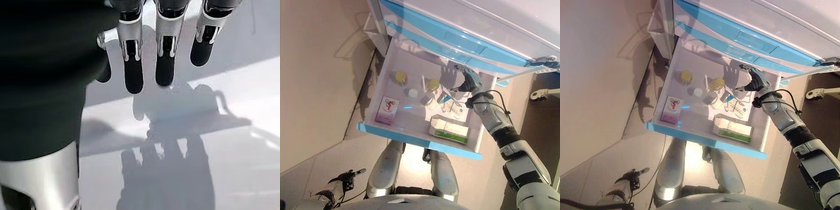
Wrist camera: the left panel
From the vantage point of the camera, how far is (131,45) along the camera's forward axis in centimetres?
13.4

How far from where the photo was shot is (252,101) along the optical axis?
0.604 ft

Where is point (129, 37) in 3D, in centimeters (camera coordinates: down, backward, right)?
(-3.9, -12.9, -0.6)

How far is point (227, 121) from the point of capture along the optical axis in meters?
0.190

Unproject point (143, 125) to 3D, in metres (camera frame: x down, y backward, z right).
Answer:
(0.021, -0.225, 0.003)

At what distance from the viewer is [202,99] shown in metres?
0.193

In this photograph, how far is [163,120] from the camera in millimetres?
217

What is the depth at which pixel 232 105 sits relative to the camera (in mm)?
191

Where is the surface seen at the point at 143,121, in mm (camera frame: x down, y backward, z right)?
(18, -225, 3)

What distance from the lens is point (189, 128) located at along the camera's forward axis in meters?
0.201

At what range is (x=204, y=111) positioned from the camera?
20.1 cm

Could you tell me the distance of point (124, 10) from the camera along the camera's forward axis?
11.1cm
